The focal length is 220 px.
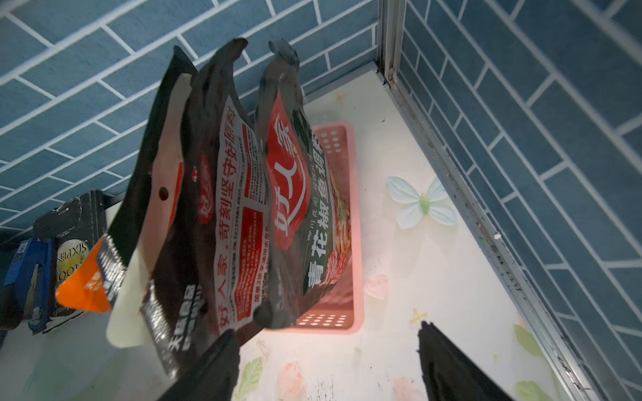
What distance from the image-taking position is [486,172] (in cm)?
33.5

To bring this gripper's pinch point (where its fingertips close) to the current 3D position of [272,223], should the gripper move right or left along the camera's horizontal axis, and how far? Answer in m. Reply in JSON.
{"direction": "left", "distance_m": 0.030}

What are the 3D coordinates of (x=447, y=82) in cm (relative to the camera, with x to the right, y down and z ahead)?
(18.5, -17.6, 33.7)

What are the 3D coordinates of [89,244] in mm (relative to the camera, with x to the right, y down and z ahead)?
(-452, 65, 432)

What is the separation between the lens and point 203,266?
0.12m

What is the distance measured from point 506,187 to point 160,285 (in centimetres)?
38.8

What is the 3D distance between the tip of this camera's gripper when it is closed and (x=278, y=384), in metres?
0.30

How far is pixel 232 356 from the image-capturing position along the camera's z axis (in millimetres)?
87

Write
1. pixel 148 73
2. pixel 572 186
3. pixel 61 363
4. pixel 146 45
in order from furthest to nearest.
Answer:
pixel 61 363
pixel 148 73
pixel 146 45
pixel 572 186

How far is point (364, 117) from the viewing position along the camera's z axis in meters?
0.41

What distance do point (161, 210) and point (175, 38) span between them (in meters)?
0.27

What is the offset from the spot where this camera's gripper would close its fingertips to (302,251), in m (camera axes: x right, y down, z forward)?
(-0.018, -0.017, 0.086)

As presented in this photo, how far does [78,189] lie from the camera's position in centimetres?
45.3

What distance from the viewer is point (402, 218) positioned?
1.161 ft

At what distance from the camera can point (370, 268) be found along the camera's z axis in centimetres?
34.4

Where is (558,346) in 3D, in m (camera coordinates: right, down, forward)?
(0.333, 0.183, 0.318)

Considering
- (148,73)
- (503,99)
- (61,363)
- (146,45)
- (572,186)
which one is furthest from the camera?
(61,363)

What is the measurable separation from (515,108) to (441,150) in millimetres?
176

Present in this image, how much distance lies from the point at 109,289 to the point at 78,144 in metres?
0.39

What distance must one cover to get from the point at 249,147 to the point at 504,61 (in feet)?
0.90

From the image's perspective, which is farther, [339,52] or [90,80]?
[339,52]

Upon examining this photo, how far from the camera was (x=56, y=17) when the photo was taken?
24.4 cm

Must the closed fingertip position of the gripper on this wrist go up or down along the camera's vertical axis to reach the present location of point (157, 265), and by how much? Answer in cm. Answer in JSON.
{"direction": "up", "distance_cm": 2.6}

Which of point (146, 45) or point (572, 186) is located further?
point (146, 45)

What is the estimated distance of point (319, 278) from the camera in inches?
8.41

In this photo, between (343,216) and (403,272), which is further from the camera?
(403,272)

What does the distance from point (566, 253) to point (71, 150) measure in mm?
724
